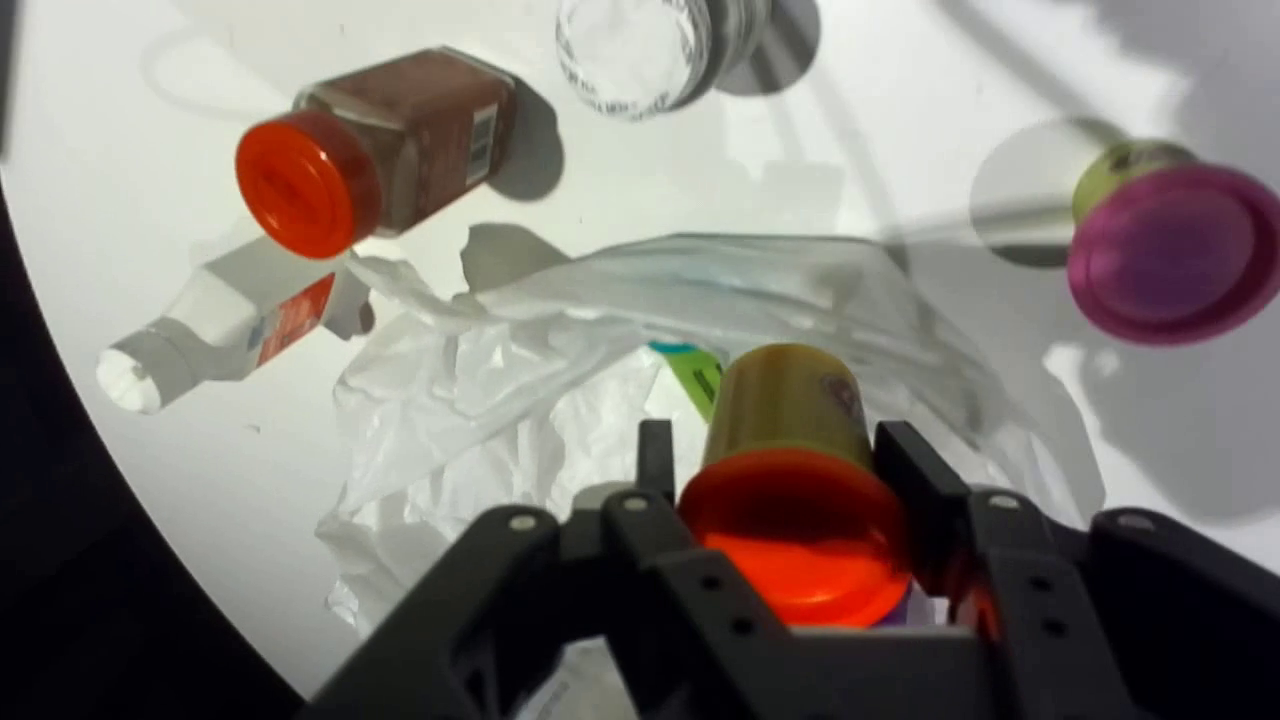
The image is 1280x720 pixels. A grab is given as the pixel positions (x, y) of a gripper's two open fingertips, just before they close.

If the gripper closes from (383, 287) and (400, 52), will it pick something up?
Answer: No

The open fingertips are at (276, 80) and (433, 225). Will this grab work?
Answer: Yes

